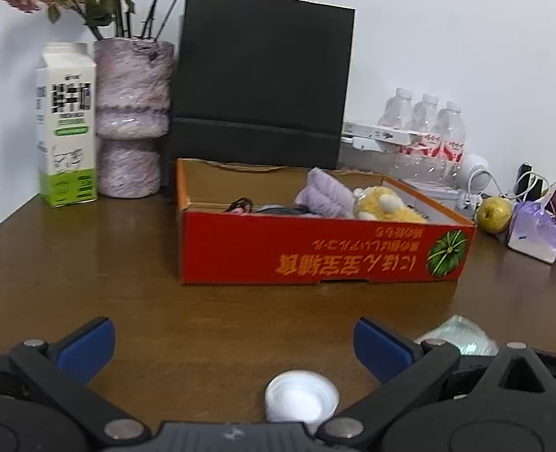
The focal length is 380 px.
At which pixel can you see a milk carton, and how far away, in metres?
(66, 125), 0.442 metres

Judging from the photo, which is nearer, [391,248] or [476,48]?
[391,248]

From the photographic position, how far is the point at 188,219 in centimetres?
30.7

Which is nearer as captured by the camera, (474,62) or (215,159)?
(215,159)

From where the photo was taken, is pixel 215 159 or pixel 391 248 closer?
pixel 391 248

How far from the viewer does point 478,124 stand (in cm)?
74.2

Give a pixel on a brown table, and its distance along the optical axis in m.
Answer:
(45, 274), 0.304 m

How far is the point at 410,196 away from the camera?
53.7 centimetres

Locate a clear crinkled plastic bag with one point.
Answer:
(459, 337)

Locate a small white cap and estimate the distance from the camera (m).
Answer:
[300,402], 0.197 m

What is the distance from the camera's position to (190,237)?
313 mm

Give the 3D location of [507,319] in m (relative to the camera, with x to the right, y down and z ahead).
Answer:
(0.254, 0.100, 0.346)

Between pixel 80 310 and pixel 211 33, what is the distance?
1.374 feet

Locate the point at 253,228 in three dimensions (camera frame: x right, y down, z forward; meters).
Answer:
(-0.021, 0.002, 0.324)

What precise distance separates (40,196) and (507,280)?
69.7 centimetres

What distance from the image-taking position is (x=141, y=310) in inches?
11.18

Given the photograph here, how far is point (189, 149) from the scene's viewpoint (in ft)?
1.756

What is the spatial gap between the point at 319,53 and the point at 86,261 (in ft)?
1.412

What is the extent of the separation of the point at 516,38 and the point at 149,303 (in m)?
0.947

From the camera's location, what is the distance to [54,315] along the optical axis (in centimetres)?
25.4

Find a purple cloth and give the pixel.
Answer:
[325,195]

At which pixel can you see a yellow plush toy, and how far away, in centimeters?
(383,205), 39.3 centimeters

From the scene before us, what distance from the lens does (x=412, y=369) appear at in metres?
0.084
